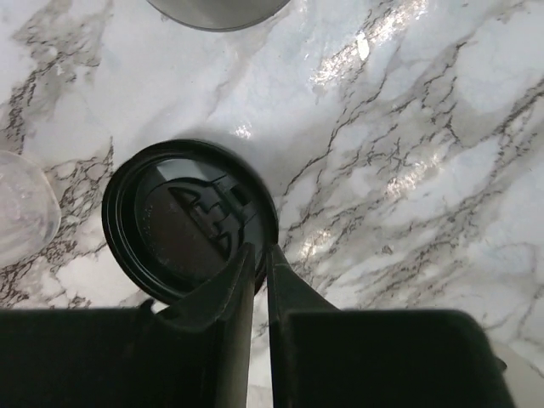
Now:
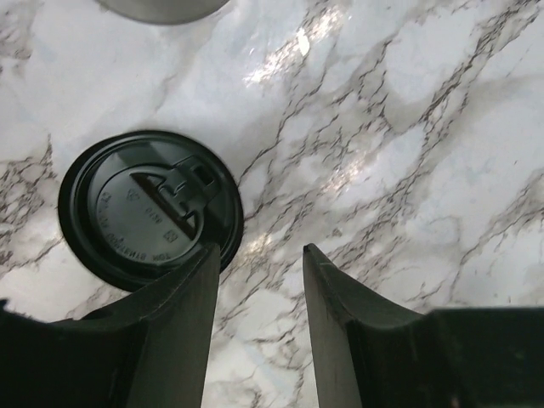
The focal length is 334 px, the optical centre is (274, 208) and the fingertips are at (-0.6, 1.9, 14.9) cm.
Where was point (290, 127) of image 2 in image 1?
[343, 136]
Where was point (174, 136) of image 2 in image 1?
[216, 150]
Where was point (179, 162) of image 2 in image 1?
[216, 180]
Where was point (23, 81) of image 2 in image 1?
[92, 87]
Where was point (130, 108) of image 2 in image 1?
[184, 113]
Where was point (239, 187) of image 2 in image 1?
[285, 198]
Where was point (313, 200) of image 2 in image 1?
[363, 214]
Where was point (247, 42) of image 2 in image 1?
[303, 47]
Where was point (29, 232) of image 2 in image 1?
[91, 225]
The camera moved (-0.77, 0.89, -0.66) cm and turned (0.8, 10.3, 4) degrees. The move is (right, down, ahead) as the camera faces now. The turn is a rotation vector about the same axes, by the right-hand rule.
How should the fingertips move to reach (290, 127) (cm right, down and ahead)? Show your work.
Same point in image 1: (343, 136)
Lens distortion: small, but the parallax is too slight for a reliable depth
Depth ≈ 19.7 cm
Right of the camera = (x - centre x) * depth / focal length = (290 - 274) * 19.7 / 334 = 0.9 cm
Down from the camera = (y - centre y) * depth / focal length = (127 - 208) * 19.7 / 334 = -4.8 cm
Offset = (right, down, depth) - fingertips = (0.9, -4.8, 19.7) - (-0.6, 1.9, 14.9) = (1.5, -6.7, 4.8) cm
Would closing now pinch that exact spot? no
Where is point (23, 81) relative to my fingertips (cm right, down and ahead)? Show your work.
Same point in image 1: (92, 87)
Lens distortion: small
With the camera's turn undone = (92, 87) rotated by (-0.8, -10.3, -4) degrees = (-3, 94)
Parallax in x = -3 - 23 = -26 px
Pixels from centre = -3 - 274 = -277 px
Depth = (focal length * move right - pixels from centre * move ahead) / parallax = (334 * (-0.77) - (-277) * (-0.66)) / (-26) = (-257.18 - 182.82) / (-26) = -440 / (-26) = 16.9 cm
Right of the camera ≈ -12.9 cm
Down from the camera ≈ -6.5 cm
Offset = (right, down, depth) - fingertips = (-12.9, -6.5, 16.9) - (-0.6, 1.9, 14.9) = (-12.3, -8.4, 2.0) cm
Would closing now pinch that exact spot? no
